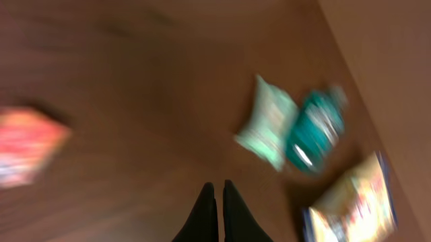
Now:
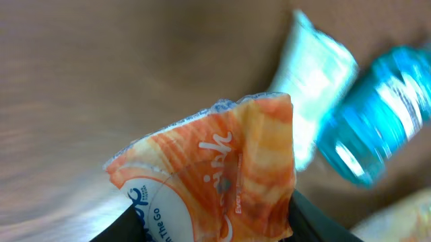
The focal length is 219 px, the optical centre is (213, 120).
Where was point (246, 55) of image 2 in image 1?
[233, 103]
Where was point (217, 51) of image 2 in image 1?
[216, 102]
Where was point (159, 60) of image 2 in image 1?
[184, 110]
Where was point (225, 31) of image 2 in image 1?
[219, 91]
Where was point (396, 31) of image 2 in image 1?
[313, 83]
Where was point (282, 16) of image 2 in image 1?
[249, 80]
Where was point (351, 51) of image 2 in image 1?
[291, 96]
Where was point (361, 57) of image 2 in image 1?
[296, 98]
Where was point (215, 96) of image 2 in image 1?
[219, 129]
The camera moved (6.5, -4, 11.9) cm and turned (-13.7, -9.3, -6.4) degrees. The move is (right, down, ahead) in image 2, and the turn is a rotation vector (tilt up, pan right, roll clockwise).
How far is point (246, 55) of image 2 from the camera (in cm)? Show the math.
Same point in image 1: (233, 103)
Lens distortion: small
Without the rotation = (233, 103) rotated by (13.7, 9.3, 6.4) degrees = (277, 52)
Disparity in x = 277 - 246 = 31 px
Pixels from centre = 277 - 213 = 64 px
Depth = (focal length * move right - pixels from centre * move ahead) / disparity = (219 * 6.5 - 64 * 11.9) / 31 = (1423.5 - 761.6) / 31 = 661.9 / 31 = 21.4 cm
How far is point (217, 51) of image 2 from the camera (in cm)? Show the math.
Same point in image 1: (216, 102)
Lens distortion: small
Without the rotation = (216, 102) rotated by (13.7, 9.3, 6.4) degrees = (258, 49)
Disparity in x = 258 - 217 = 41 px
Pixels from centre = 258 - 213 = 45 px
Depth = (focal length * move right - pixels from centre * move ahead) / disparity = (219 * 6.5 - 45 * 11.9) / 41 = (1423.5 - 535.5) / 41 = 888 / 41 = 21.7 cm
